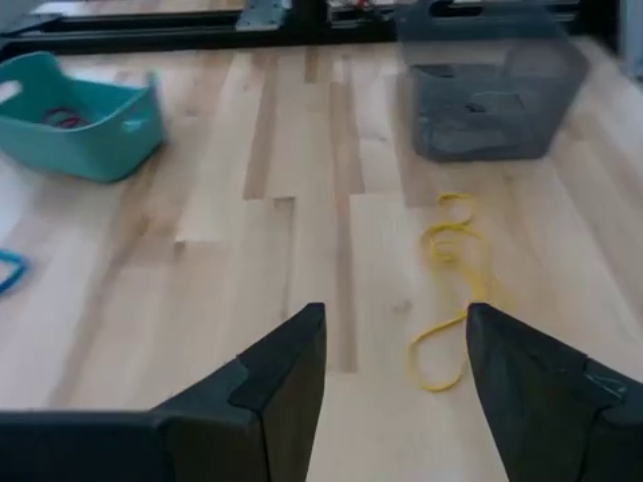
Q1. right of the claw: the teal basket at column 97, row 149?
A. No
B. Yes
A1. A

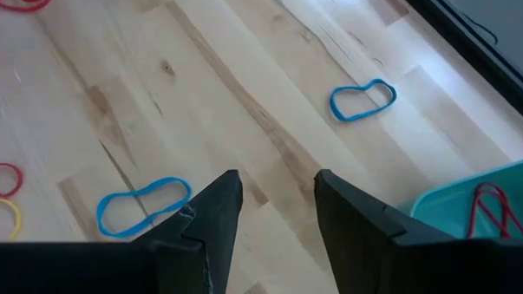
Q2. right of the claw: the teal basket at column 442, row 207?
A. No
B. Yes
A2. B

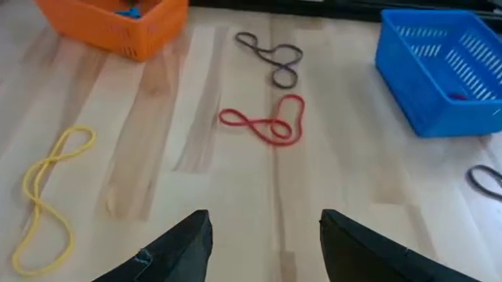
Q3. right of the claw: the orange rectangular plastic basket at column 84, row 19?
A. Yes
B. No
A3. B

